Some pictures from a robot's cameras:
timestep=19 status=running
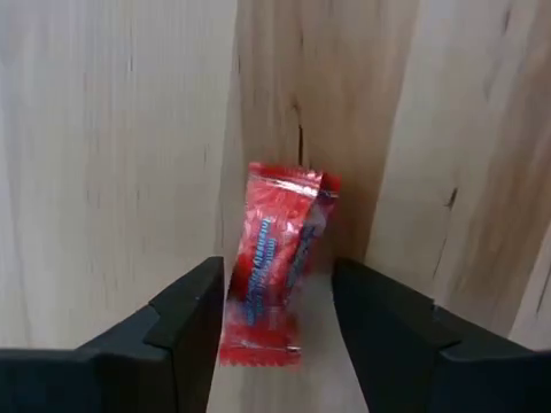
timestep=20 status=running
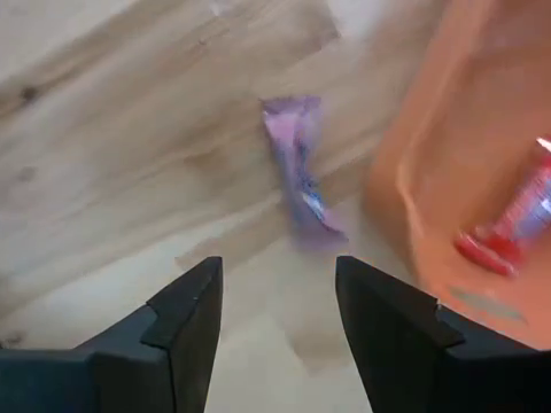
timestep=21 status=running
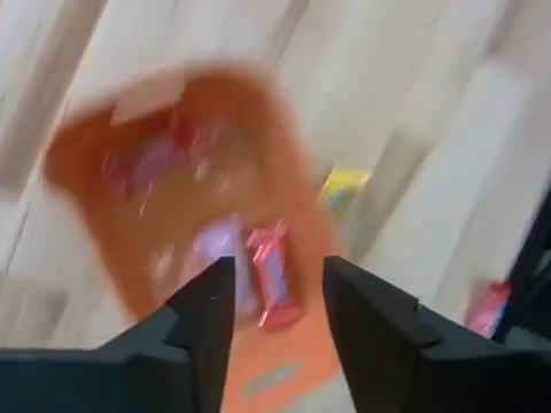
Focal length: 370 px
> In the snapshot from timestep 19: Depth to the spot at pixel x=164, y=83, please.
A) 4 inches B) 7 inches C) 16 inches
A) 4 inches
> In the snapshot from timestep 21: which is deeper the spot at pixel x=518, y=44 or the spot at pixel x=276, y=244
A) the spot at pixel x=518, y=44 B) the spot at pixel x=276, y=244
A) the spot at pixel x=518, y=44
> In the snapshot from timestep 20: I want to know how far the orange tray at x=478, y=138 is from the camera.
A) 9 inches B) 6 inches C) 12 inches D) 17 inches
B) 6 inches
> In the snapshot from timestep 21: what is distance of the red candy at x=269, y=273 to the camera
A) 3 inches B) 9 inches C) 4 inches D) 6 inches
B) 9 inches
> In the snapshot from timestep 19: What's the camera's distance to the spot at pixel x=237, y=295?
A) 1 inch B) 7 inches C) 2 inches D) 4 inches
D) 4 inches
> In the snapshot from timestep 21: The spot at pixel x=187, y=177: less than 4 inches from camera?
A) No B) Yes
A) No
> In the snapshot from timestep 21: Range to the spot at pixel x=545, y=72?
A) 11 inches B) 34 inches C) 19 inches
A) 11 inches
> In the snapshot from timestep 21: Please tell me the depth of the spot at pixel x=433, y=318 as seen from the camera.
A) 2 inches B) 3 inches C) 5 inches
B) 3 inches
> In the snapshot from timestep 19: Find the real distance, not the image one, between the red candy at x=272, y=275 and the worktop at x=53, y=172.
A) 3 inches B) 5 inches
A) 3 inches
